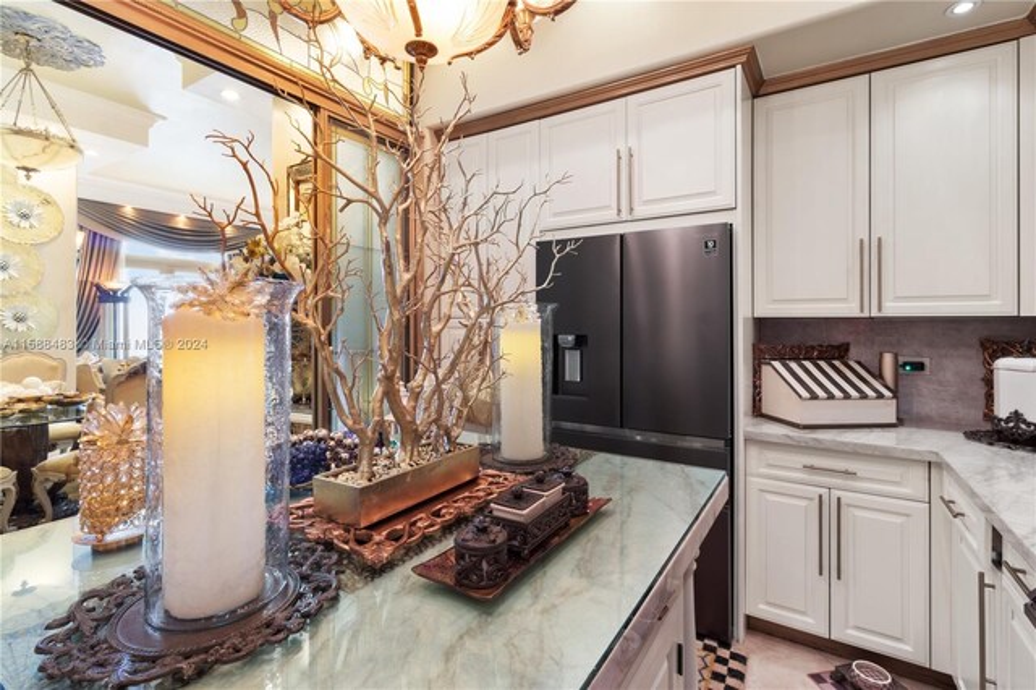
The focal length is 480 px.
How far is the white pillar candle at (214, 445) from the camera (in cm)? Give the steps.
Endpoints: (214, 316), (212, 616)
Actual size ~ 35.1 cm
Size in pixels = sqrt((214 - 212)**2 + (616 - 316)**2) = 300 px
Depth = focal length * actual size / size in pixels = 480 * 35.1 / 300 = 56.2 cm
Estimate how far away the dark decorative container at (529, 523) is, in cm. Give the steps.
Endpoints: (505, 530), (567, 494)
Actual size ~ 11.2 cm
Size in pixels = sqrt((567 - 505)**2 + (530 - 494)**2) = 72 px
Depth = focal length * actual size / size in pixels = 480 * 11.2 / 72 = 74.7 cm
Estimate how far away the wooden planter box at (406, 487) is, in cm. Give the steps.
Endpoints: (313, 506), (479, 474)
Actual size ~ 29.6 cm
Size in pixels = sqrt((479 - 313)**2 + (506 - 474)**2) = 169 px
Depth = focal length * actual size / size in pixels = 480 * 29.6 / 169 = 84.1 cm
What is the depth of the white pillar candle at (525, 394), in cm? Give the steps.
Endpoints: (523, 308), (523, 462)
Actual size ~ 37.8 cm
Size in pixels = 462 - 308 = 154 px
Depth = focal length * actual size / size in pixels = 480 * 37.8 / 154 = 117.8 cm
